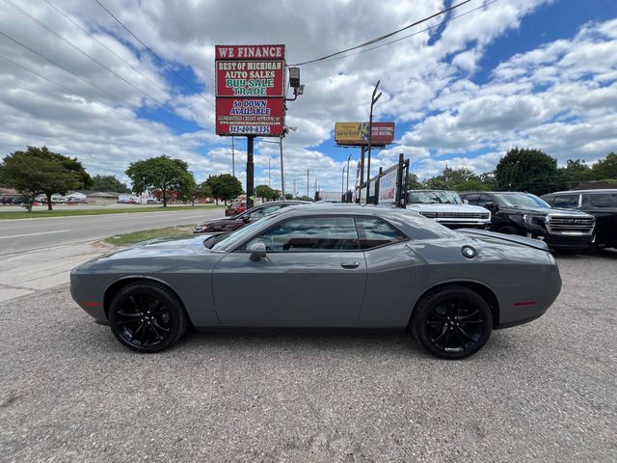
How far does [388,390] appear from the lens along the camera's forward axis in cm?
221

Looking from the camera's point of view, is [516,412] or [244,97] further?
[244,97]

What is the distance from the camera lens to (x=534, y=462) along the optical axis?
63.5 inches

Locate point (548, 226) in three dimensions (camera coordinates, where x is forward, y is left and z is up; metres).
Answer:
(6.89, -5.80, 0.13)

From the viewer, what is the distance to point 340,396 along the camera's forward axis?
214 cm

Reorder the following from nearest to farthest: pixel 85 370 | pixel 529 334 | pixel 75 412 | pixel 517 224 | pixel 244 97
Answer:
pixel 75 412 → pixel 85 370 → pixel 529 334 → pixel 517 224 → pixel 244 97

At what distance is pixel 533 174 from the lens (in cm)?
5631

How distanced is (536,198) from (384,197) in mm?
4468

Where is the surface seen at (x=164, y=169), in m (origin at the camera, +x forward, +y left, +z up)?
(43.56, 22.06, 9.52)

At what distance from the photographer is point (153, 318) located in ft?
8.80

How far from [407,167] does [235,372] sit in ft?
20.9

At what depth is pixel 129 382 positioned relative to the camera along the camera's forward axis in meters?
2.28

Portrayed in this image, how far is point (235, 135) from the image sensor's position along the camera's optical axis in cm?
1334

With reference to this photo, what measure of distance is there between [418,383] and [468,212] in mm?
6547

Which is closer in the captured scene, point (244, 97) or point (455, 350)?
point (455, 350)

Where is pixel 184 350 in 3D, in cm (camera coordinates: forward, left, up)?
(271, 118, -113)

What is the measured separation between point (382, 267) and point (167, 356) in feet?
6.97

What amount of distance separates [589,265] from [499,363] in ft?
19.4

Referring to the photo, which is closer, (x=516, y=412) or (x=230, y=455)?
(x=230, y=455)

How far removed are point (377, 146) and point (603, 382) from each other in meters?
61.7

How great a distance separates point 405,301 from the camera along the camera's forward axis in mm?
2568

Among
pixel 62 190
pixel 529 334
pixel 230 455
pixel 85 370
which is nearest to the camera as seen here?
pixel 230 455

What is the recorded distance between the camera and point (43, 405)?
2025 mm
